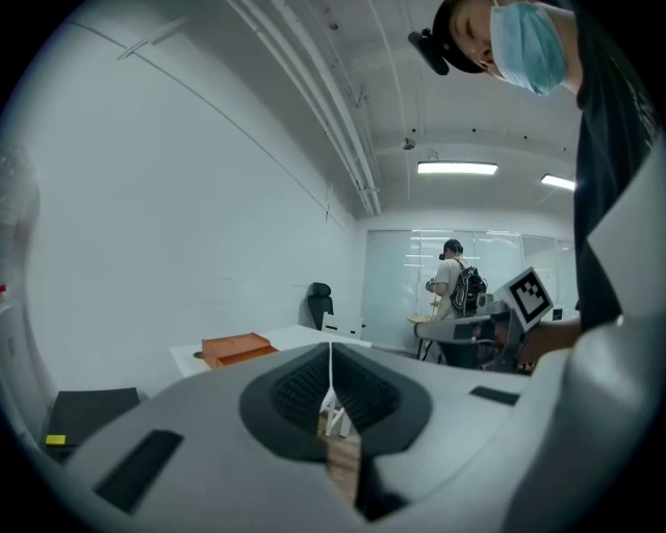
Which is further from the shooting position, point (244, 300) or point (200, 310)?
point (244, 300)

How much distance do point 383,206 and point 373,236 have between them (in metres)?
0.720

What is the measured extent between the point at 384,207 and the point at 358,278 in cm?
161.7

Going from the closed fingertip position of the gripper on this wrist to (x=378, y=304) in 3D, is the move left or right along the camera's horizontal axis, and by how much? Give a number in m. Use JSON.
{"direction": "right", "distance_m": 0.908}

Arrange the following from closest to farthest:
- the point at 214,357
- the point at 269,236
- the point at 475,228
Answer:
the point at 214,357
the point at 269,236
the point at 475,228

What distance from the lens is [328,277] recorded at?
2241mm

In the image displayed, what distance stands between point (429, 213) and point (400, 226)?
2.198 feet

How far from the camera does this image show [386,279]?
2.958 metres

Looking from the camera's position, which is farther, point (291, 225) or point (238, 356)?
point (291, 225)

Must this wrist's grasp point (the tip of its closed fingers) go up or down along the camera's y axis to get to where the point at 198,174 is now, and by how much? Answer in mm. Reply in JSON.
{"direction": "up", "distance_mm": 587}

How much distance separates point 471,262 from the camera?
239.0 centimetres

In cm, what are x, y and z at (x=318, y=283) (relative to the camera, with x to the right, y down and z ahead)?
(-14.8, 20.8, 188.1)

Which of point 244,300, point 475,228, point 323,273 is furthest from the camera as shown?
point 475,228

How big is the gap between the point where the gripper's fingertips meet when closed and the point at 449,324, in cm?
16.2

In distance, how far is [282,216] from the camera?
136.4 cm

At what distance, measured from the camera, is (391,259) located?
9.753 feet

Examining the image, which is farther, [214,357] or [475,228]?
[475,228]

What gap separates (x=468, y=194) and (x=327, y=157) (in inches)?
118.65

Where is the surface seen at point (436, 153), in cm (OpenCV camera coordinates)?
(159.5, -171.5, 181.1)

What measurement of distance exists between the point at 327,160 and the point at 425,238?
7.464 feet

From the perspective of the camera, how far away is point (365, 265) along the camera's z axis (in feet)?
10.285

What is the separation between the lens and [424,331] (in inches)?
7.72

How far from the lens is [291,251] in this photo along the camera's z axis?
4.965 ft

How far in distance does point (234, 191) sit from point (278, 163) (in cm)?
57.3

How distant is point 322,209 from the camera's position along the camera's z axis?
2.016 meters

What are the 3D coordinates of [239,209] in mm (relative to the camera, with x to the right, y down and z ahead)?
(-634, -395, 969)

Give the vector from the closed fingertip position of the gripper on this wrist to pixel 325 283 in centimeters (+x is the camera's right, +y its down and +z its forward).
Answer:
(-9.1, 18.4, 204.4)
